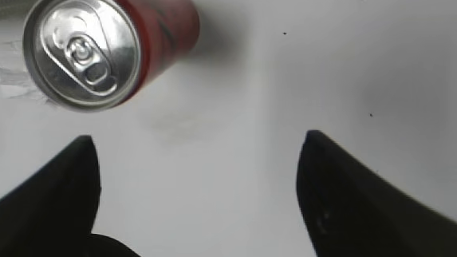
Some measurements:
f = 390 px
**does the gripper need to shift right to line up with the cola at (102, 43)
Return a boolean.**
false

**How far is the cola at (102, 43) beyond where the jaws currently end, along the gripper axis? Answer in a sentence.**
Looking down the gripper's axis, the fingertips are behind the cola at (102, 43) by 61 mm.

